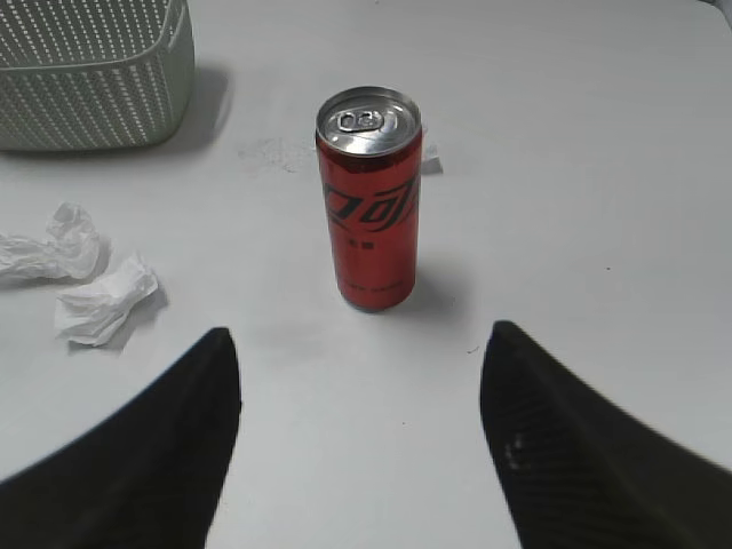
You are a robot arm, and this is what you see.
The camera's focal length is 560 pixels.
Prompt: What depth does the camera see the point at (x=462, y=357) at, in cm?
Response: About 35.9 centimeters from the camera.

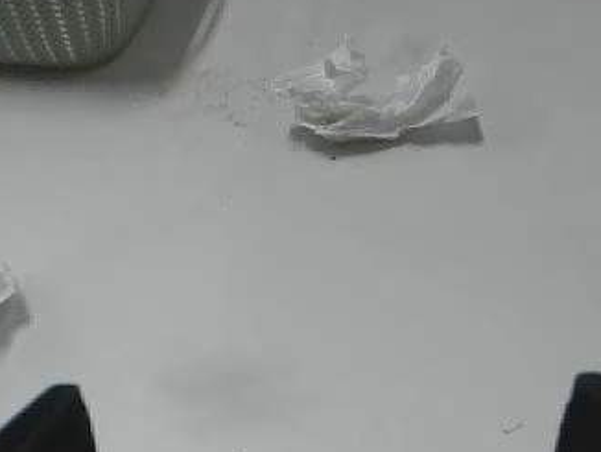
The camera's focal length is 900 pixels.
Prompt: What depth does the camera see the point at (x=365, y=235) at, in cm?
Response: About 42.7 centimeters from the camera.

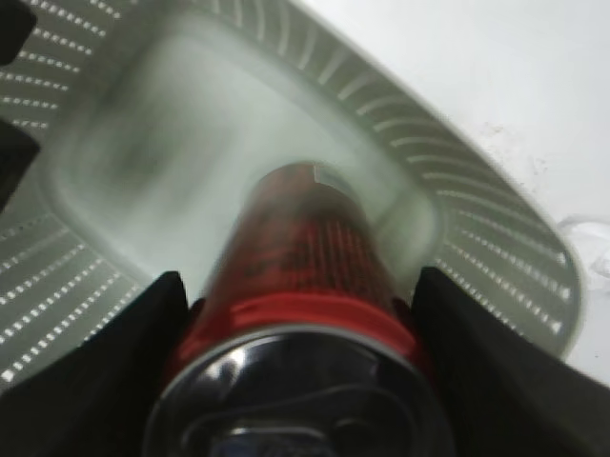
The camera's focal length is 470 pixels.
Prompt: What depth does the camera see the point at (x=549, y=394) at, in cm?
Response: About 6.9 centimeters from the camera.

